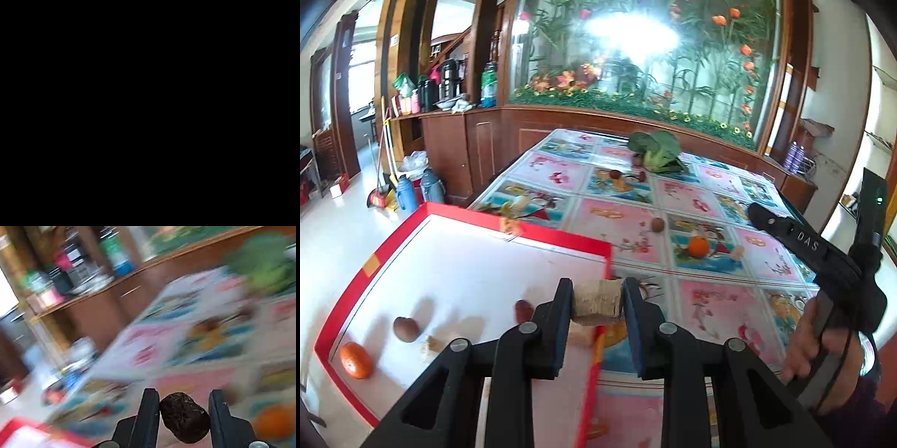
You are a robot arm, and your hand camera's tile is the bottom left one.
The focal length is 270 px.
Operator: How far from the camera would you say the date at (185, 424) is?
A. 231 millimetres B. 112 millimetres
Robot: B
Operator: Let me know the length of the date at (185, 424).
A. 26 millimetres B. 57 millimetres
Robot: A
